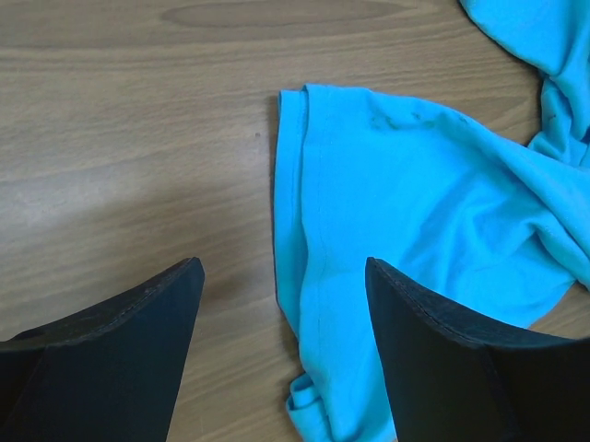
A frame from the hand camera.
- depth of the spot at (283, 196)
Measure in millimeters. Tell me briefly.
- Roughly 210 mm.
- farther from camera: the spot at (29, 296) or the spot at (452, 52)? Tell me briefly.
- The spot at (452, 52) is more distant.
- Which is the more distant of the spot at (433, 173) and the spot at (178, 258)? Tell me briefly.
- The spot at (433, 173), it's more distant.
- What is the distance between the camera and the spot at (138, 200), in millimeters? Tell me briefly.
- The spot at (138, 200) sits about 185 mm away.
